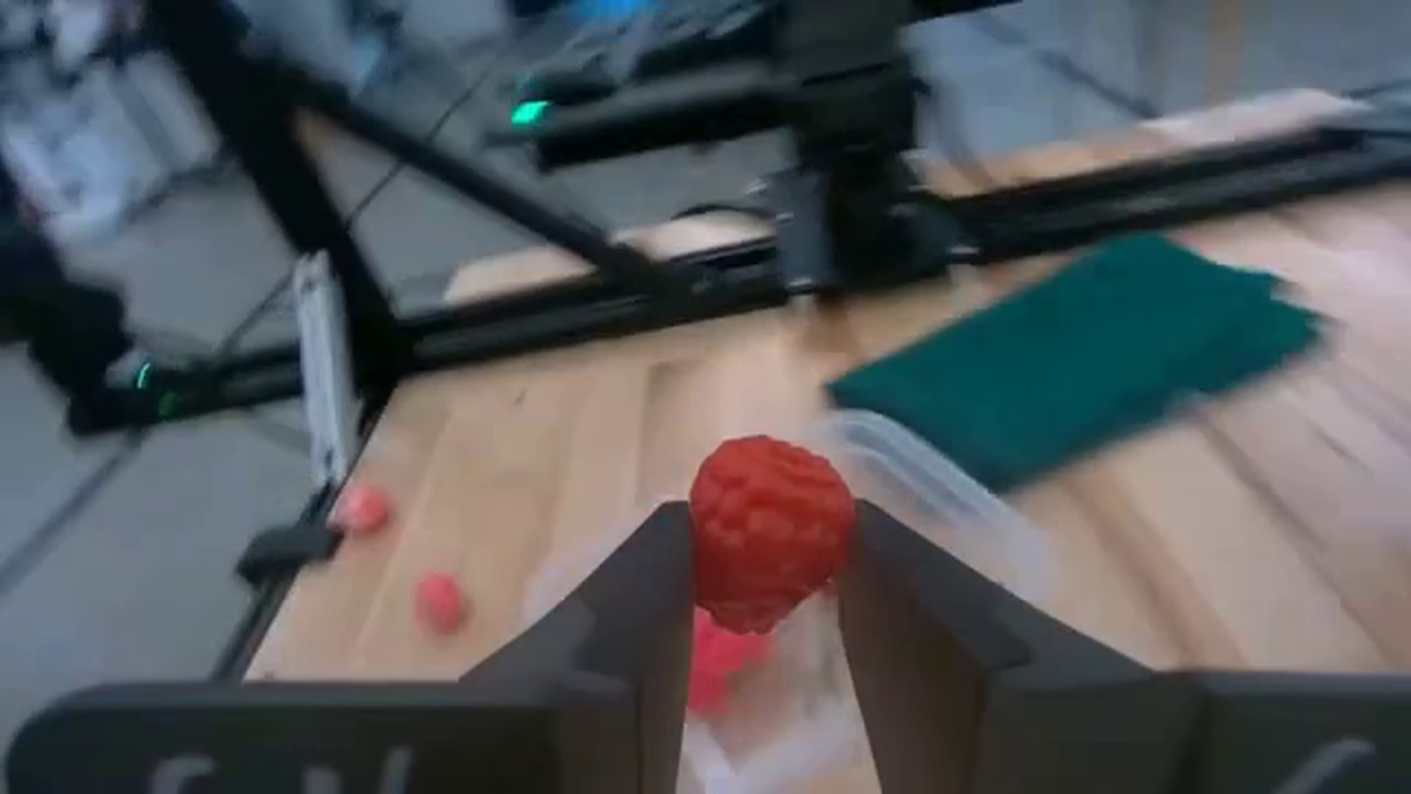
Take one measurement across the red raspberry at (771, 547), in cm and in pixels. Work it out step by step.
Real size ≈ 2.7 cm
Edges: (771, 437), (771, 627)
Size in the image = 627 - 437 = 190 px
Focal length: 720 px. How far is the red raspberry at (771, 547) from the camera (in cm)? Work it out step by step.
Distance = focal length * real size / size in the image = 720 * 2.7 / 190 = 10.2 cm
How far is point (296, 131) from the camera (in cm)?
43.8
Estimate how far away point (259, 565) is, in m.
0.403
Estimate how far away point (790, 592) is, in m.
0.097
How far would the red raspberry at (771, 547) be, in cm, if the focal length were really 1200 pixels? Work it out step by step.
Distance = focal length * real size / size in the image = 1200 * 2.7 / 190 = 17.1 cm
